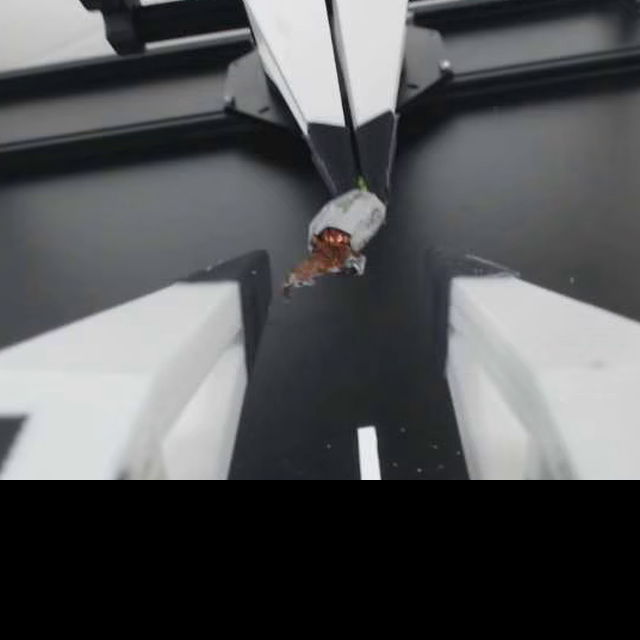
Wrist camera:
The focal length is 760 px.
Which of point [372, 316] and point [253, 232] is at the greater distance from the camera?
point [253, 232]

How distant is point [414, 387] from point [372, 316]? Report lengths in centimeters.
6.1

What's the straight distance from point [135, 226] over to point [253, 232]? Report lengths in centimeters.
9.5

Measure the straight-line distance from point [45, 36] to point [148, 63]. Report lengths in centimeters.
16.6

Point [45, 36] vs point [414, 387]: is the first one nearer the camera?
no

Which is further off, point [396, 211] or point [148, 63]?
point [148, 63]

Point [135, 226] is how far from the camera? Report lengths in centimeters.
56.8

